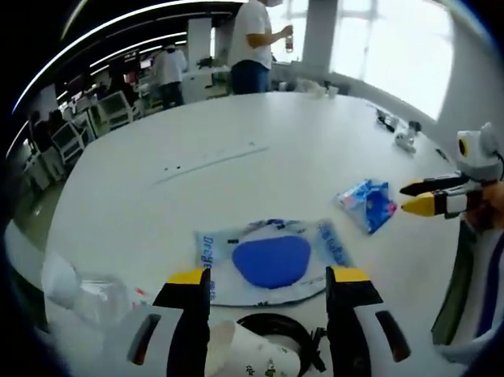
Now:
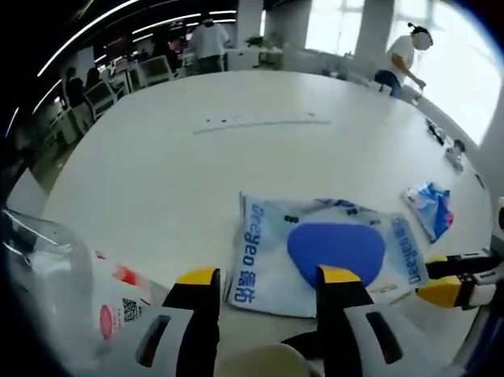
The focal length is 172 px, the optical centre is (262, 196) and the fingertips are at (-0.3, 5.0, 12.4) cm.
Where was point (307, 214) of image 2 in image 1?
[245, 235]
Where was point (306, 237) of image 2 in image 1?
[247, 252]
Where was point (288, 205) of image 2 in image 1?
[230, 231]
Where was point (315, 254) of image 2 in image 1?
[252, 263]
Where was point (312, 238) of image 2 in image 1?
[251, 252]
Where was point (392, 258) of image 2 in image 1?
[320, 256]
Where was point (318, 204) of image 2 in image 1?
[252, 226]
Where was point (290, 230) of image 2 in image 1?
[233, 250]
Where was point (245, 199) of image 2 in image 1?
[197, 234]
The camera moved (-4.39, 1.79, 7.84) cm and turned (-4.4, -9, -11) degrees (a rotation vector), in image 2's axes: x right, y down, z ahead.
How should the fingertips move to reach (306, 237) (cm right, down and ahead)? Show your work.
In image 1: (247, 252)
Lens distortion: too large to triangulate
Depth ≈ 15.9 cm
Right of the camera ≈ 4.2 cm
Down from the camera ≈ 4.0 cm
From the fingertips = (right, down, depth) - fingertips = (4.2, 4.0, 15.9) - (-0.3, 5.0, 12.4) = (4.5, -1.0, 3.5) cm
Would closing now pinch that exact spot? no
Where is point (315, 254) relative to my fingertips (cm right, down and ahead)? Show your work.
In image 1: (252, 263)
Lens distortion: too large to triangulate
Depth ≈ 14.8 cm
Right of the camera ≈ 4.9 cm
Down from the camera ≈ 5.4 cm
From the fingertips = (right, down, depth) - fingertips = (4.9, 5.4, 14.8) - (-0.3, 5.0, 12.4) = (5.2, 0.4, 2.4) cm
Would closing now pinch that exact spot? no
